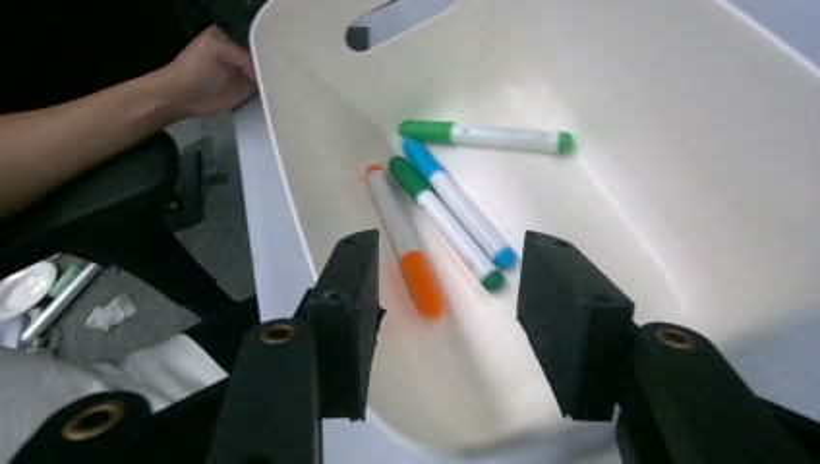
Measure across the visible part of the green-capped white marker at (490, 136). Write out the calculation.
Actual size ~ 13.2 cm
Endpoints: (399, 129), (572, 143)
Apparent size = sqrt((572 - 399)**2 + (143 - 129)**2) = 174 px
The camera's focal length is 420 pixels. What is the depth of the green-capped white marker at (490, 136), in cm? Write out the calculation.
Distance = focal length * actual size / apparent size = 420 * 13.2 / 174 = 31.9 cm
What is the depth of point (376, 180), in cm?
31.5
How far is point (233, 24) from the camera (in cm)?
32.7
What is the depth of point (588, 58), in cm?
26.4
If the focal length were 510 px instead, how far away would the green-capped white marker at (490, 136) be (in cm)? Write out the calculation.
Distance = focal length * actual size / apparent size = 510 * 13.2 / 174 = 38.7 cm
